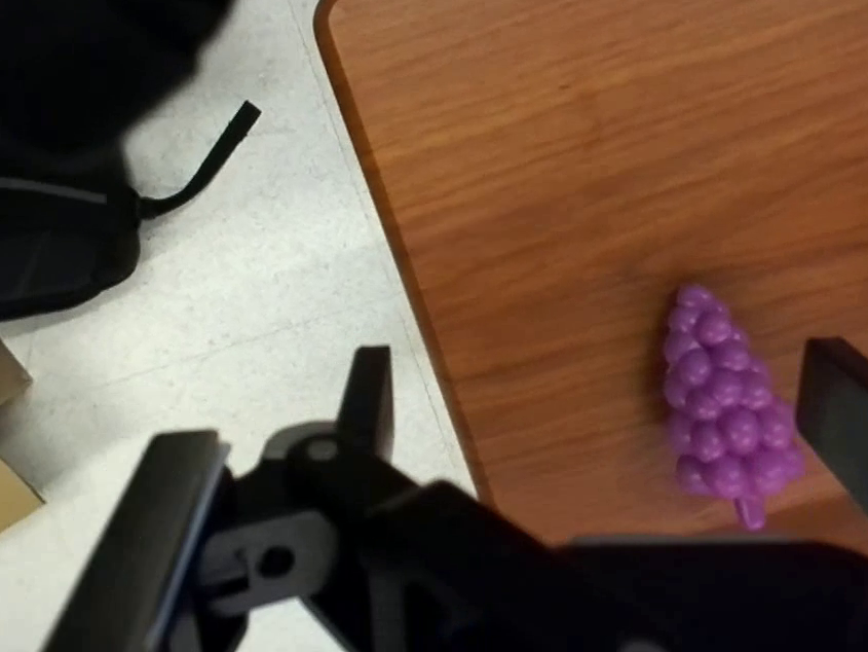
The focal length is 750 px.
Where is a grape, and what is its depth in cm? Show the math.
Pixel: (727, 397)
Opposite edges: (669, 415), (778, 397)
Size in the image = √((778 - 669)² + (415 - 397)²) = 110 px
Physical size ≈ 3.7 cm
Distance from the camera = focal length · physical size / size in the image = 750 · 3.7 / 110 = 25.2 cm
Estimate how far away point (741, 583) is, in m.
0.09
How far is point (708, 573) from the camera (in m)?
0.09
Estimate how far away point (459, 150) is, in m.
0.26
